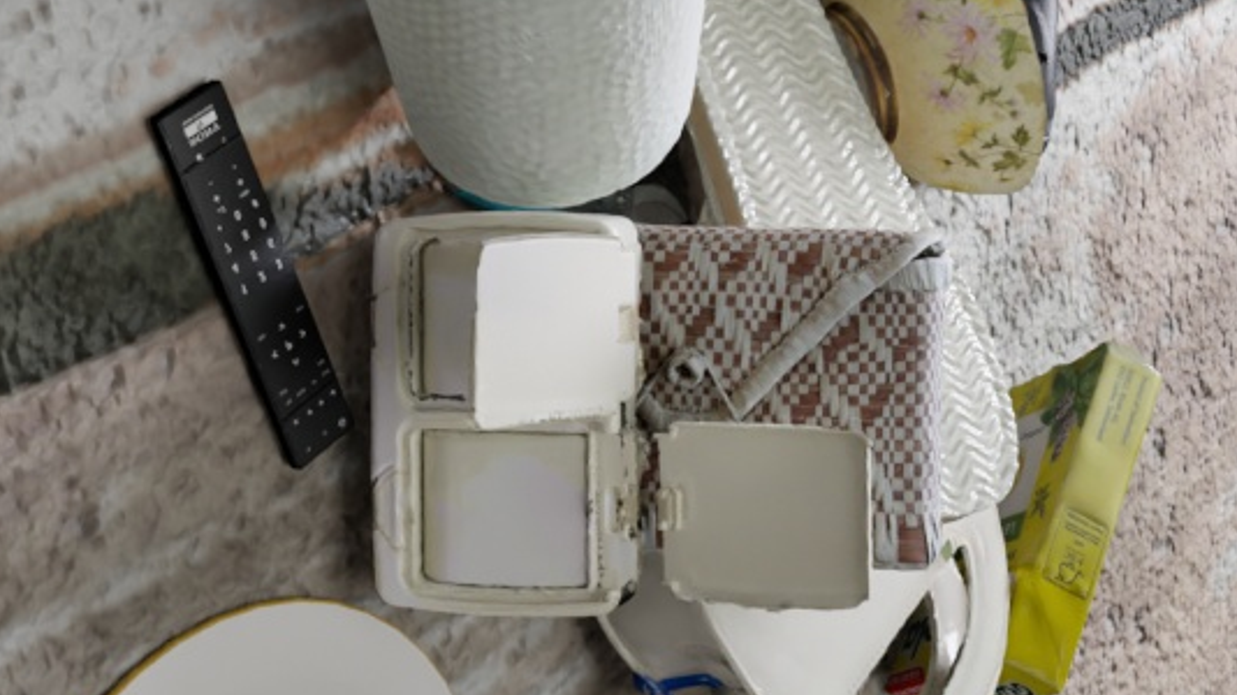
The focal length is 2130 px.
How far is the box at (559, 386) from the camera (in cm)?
71.7
